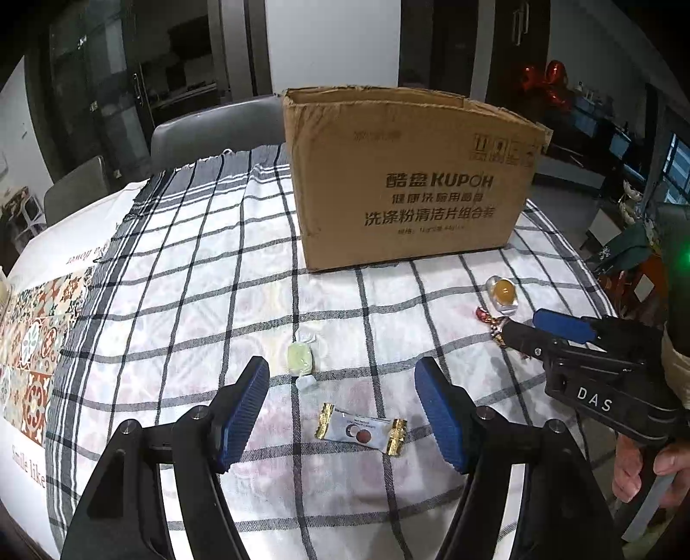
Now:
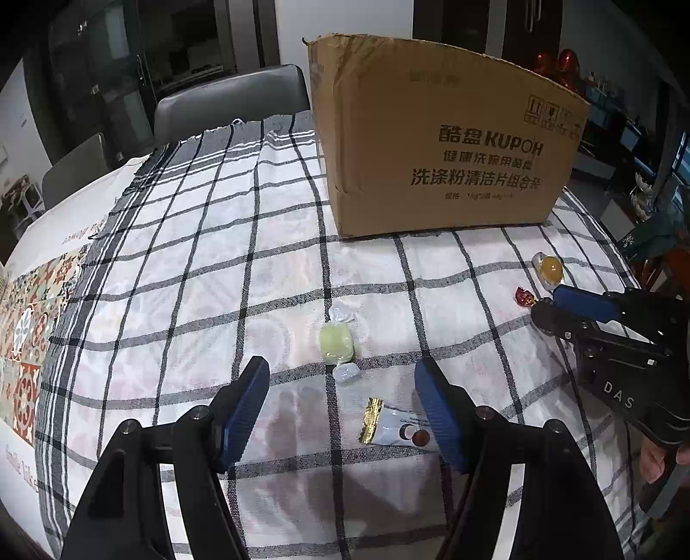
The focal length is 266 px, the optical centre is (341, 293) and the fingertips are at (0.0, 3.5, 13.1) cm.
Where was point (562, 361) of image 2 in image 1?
[509, 375]
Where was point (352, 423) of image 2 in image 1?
[310, 422]
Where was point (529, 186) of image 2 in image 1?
[482, 215]
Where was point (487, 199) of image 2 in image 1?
[439, 231]
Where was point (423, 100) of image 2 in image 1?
[368, 155]
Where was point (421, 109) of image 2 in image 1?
[367, 163]
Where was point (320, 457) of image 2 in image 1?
[284, 448]
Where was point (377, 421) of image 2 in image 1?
[329, 421]
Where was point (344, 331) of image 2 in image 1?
[306, 349]
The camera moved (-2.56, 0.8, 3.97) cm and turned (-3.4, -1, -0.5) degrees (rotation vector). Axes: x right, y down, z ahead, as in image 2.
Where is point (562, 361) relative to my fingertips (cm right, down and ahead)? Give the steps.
In image 1: (509, 375)
Lens distortion: too large to triangulate
Depth ~ 14.5 cm
Right of the camera ~ 16.8 cm
Down from the camera ~ 5.2 cm
From the fingertips = (right, down, depth) - fingertips = (16.8, 5.2, 14.5) - (0.0, 3.5, 13.1) = (16.8, 1.7, 1.4) cm
Is that point where the fingertips would close? no
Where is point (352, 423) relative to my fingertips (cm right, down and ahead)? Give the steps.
In image 1: (310, 422)
Lens distortion: too large to triangulate
Depth ~ 13.4 cm
Right of the camera ~ 0.6 cm
Down from the camera ~ 7.2 cm
From the fingertips = (right, down, depth) - fingertips = (0.6, 7.2, 13.4) - (0.0, 3.5, 13.1) = (0.6, 3.7, 0.3) cm
Is that point where the fingertips would close? no
